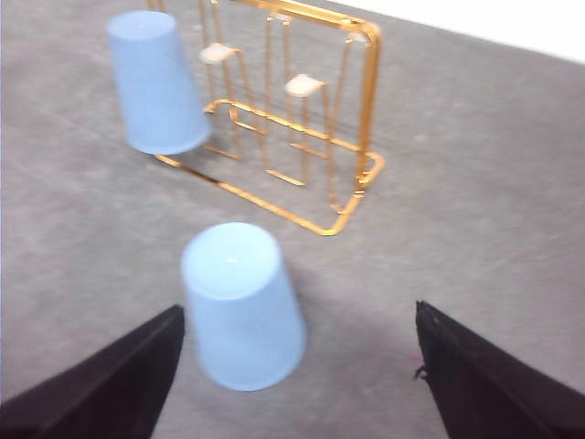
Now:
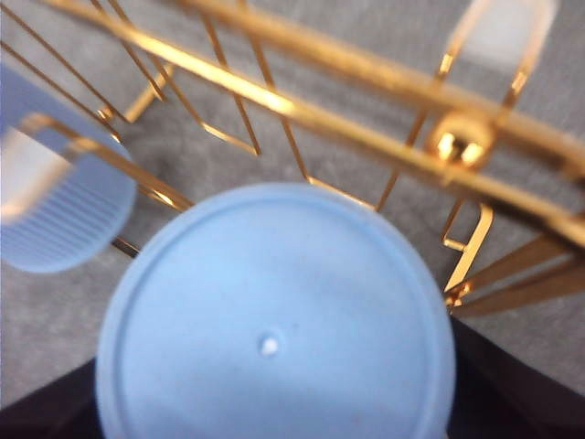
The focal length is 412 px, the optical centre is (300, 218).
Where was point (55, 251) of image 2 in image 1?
[175, 138]
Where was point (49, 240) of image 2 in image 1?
[177, 129]
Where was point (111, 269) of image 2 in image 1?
[181, 179]
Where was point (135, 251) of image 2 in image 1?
[196, 172]
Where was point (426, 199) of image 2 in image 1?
[352, 156]
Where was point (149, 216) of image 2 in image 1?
[205, 159]
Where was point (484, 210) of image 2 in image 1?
[379, 160]
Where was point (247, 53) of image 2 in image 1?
[262, 101]
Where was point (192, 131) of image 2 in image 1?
[231, 127]
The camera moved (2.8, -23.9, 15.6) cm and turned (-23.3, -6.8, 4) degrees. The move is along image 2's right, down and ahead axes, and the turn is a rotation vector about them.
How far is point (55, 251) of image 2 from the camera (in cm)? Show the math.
Match in image 1: (175, 138)
Lens distortion: small
With the camera's turn undone = (175, 138) rotated by (23.3, 6.8, -4) degrees = (198, -47)
Parallax in y = -47 − 251 = -298 px
Pixels from centre = -47 − 218 = -265 px
Depth = (focal length × move down − pixels from centre × move ahead) ÷ parallax = (412 × (-23.9) − (-265) × 15.6) ÷ (-298) = (-9846.8 − (-4134)) ÷ (-298) = -5712.8 ÷ (-298) = 19.2 cm
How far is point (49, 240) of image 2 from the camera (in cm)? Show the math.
Match in image 1: (177, 129)
Lens distortion: small
With the camera's turn undone = (177, 129) rotated by (23.3, 6.8, -4) degrees = (198, -59)
Parallax in y = -59 − 240 = -299 px
Pixels from centre = -59 − 218 = -277 px
Depth = (focal length × move down − pixels from centre × move ahead) ÷ parallax = (412 × (-23.9) − (-277) × 15.6) ÷ (-299) = (-9846.8 − (-4321.2)) ÷ (-299) = -5525.6 ÷ (-299) = 18.5 cm
